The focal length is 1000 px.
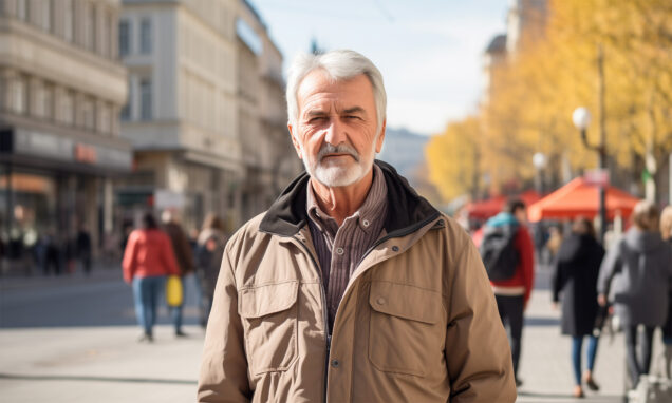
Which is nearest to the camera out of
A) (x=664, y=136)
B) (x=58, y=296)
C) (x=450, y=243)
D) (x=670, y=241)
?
(x=450, y=243)

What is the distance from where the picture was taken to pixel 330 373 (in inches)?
119

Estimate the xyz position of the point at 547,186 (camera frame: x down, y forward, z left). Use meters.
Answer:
(-0.91, 59.88, -12.63)

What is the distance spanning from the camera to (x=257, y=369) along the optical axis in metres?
3.17

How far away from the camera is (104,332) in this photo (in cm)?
1545

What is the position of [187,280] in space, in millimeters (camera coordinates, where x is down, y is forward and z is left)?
(2625, 33500, 4950)

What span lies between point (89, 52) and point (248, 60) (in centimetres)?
3271

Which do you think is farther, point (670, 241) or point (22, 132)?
point (22, 132)

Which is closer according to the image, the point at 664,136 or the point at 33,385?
the point at 33,385

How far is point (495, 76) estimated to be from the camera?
62562mm

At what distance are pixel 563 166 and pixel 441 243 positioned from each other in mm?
52534

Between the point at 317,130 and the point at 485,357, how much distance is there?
88 cm

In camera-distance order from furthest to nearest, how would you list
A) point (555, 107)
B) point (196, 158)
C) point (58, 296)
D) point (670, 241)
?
point (196, 158), point (555, 107), point (58, 296), point (670, 241)

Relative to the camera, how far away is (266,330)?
10.4 feet

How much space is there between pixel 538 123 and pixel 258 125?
30.8m

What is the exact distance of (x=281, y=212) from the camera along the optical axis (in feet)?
10.9

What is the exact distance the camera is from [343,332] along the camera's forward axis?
3.04 meters

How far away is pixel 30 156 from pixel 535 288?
17.5m

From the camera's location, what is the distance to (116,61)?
148ft

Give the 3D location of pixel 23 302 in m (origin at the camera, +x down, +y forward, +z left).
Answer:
(2.27, 22.61, 7.03)

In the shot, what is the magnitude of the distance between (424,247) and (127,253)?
39.2 feet

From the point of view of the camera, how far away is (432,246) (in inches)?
125

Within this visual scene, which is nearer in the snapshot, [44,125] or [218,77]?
[44,125]
